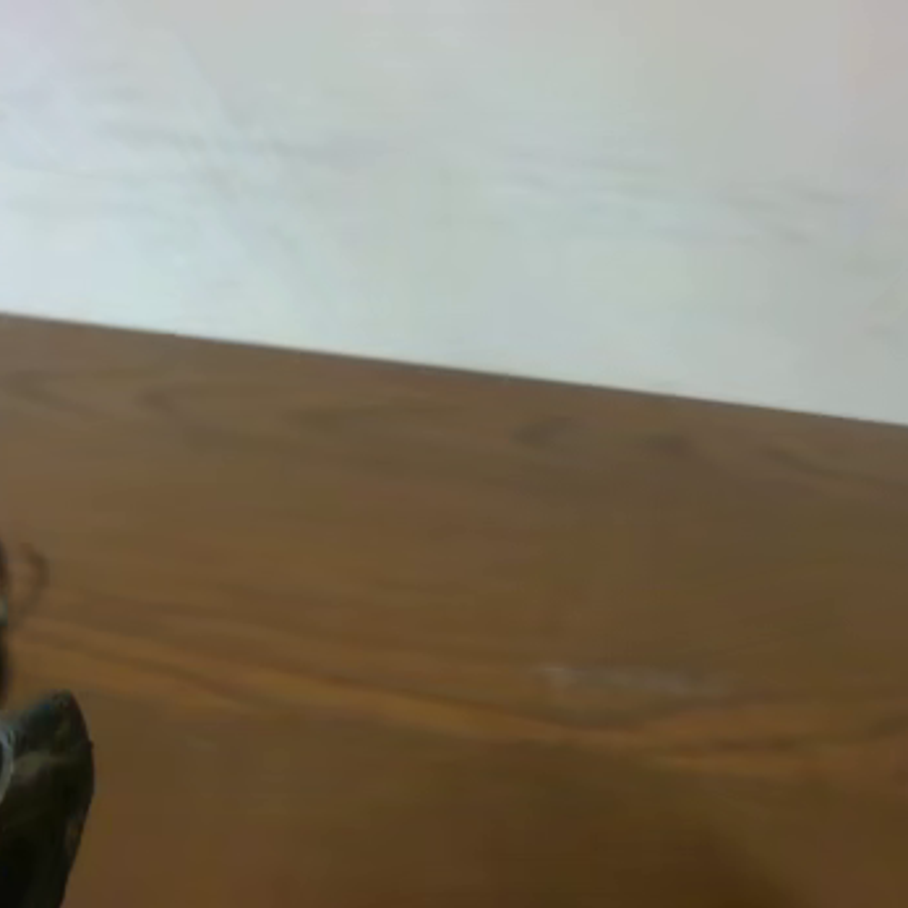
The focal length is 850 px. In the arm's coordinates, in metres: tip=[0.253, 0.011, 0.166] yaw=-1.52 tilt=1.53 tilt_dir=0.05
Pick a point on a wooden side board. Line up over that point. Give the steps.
Wooden side board: at (512, 643)
Spot straight below the gripper: below the picture
Gap right in the picture ≈ 0.017 m
Gap up in the picture ≈ 0.232 m
Picture right, in the arm's axes = (cos(yaw), sin(yaw)) = (cos(-1.52), sin(-1.52)) = (0.051, -0.999)
Picture up, in the arm's axes = (-sin(yaw), cos(yaw)) = (0.999, 0.051)
Move = gap right · picture right + gap up · picture up = 0.017 · (0.051, -0.999) + 0.232 · (0.999, 0.051) = (0.233, -0.005) m
Goal = tip + move = (0.253, 0.011) + (0.233, -0.005) = (0.486, 0.006) m
Length of the move = √(0.233² + (-0.005)²) = 0.233 m
Already lined up (within 0.02 m)? 0.233 ≥ 0.02, so no
